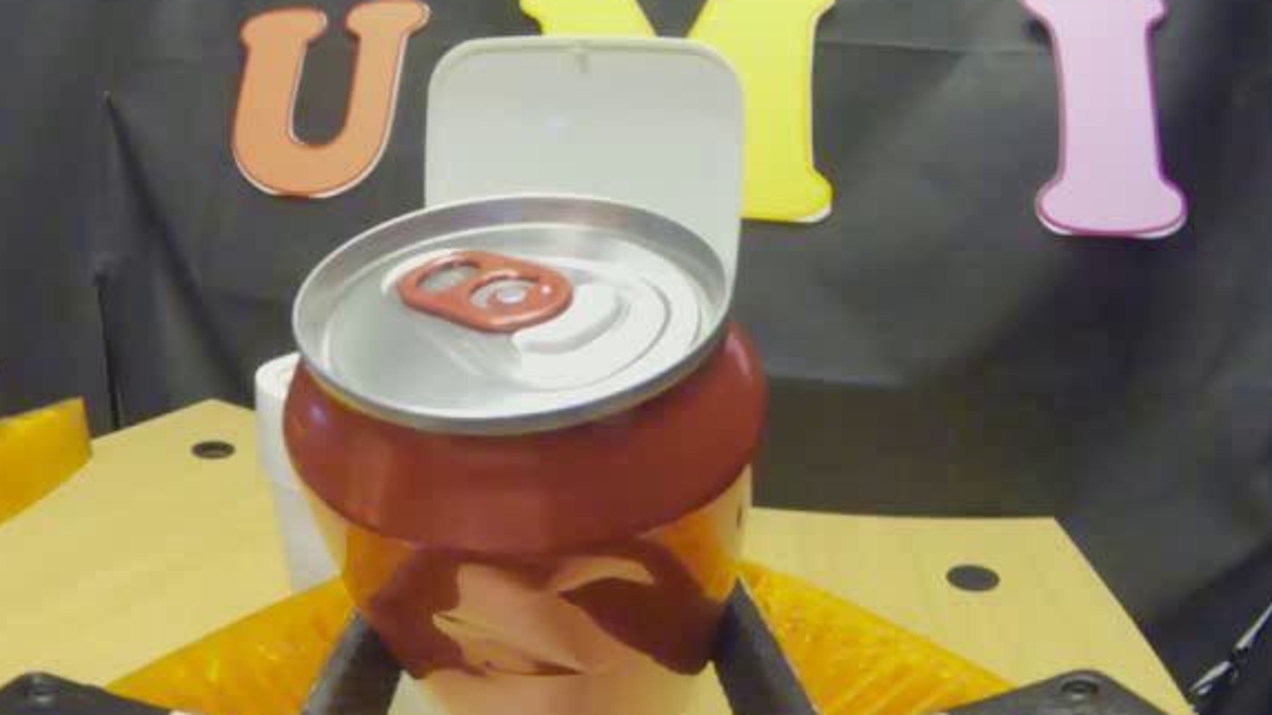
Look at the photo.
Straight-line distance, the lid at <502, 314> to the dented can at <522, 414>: 1.7 centimeters.
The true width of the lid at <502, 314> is 5.5 centimeters.
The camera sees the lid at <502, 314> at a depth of 8.5 centimeters.
